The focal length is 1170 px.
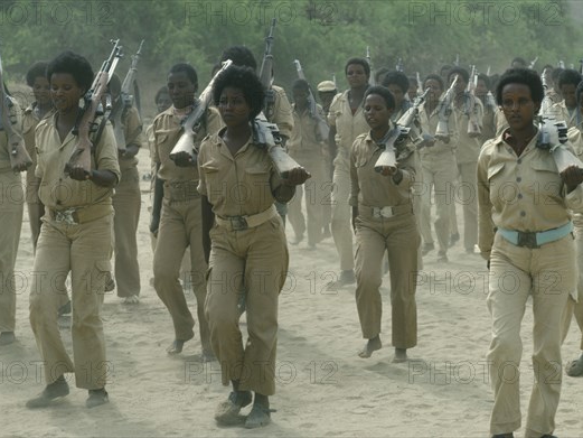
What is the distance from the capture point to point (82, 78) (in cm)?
744

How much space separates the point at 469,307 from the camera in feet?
35.9

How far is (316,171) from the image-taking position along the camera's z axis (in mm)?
14695

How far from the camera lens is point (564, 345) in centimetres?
928

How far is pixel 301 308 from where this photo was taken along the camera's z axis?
11015 millimetres

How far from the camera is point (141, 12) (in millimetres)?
26899

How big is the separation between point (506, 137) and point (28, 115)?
4.81 meters

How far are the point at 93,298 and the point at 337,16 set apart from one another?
25966 mm

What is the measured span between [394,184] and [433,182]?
18.7 feet

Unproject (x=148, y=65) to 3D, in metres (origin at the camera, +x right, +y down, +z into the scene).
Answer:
(-3.36, -3.60, 27.46)

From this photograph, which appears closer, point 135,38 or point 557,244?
point 557,244

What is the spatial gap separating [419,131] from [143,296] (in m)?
3.17

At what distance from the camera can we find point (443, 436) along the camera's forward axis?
6.96 m

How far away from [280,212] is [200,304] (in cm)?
98

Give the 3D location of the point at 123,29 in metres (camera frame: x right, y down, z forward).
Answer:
(-3.84, -4.32, 26.73)

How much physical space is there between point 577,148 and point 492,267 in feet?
6.71

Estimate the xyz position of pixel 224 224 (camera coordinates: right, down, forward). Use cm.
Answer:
(-40, 3, 700)

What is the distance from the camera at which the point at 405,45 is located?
34.4m

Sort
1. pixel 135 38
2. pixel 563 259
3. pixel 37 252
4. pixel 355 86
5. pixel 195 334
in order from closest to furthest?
pixel 563 259 < pixel 37 252 < pixel 195 334 < pixel 355 86 < pixel 135 38

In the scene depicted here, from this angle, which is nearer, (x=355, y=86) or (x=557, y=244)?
(x=557, y=244)

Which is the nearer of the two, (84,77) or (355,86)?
(84,77)

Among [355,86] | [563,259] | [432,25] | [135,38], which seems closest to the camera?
[563,259]

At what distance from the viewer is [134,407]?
303 inches
